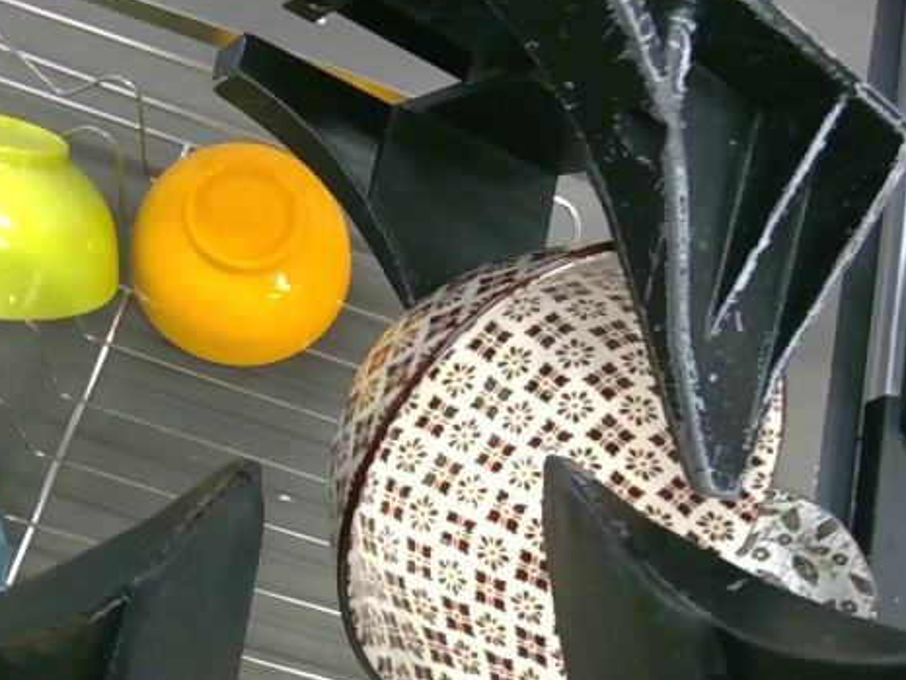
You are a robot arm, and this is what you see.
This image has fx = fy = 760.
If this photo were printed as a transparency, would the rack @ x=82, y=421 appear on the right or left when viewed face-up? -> left
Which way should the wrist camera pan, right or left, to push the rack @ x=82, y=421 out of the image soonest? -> right
